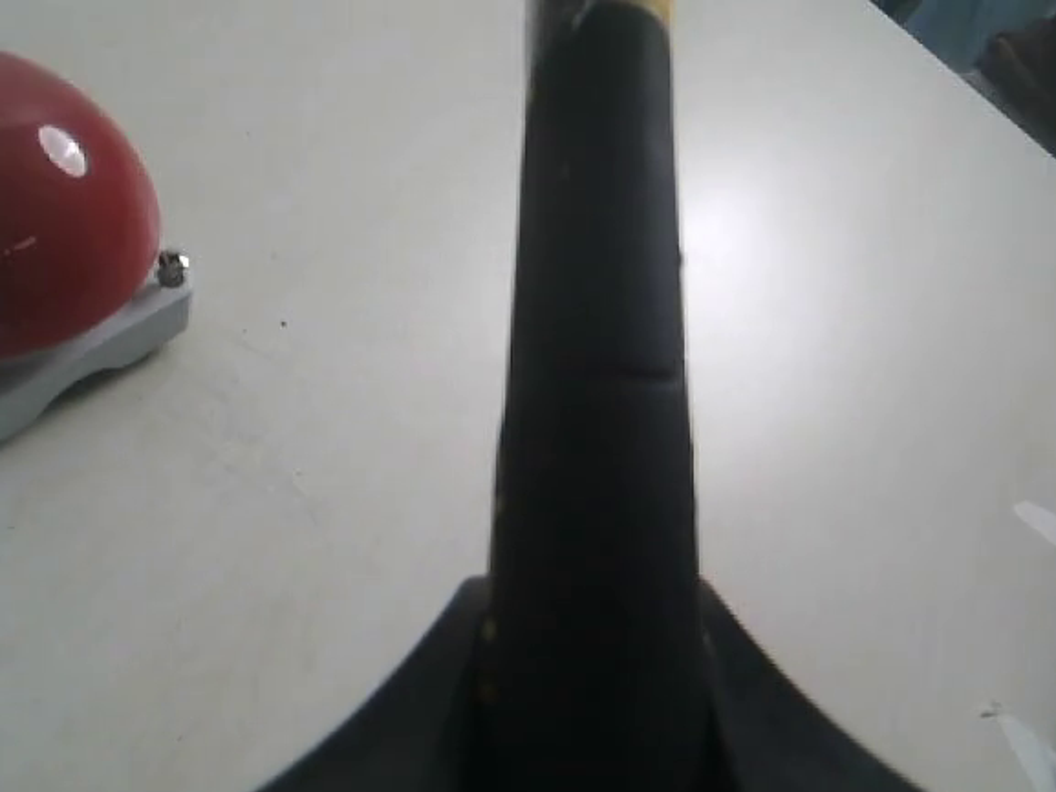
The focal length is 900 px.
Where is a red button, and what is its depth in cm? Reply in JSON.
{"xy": [79, 205], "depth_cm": 22.1}
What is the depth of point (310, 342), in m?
0.31
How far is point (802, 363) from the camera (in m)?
0.42
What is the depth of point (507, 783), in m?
0.08
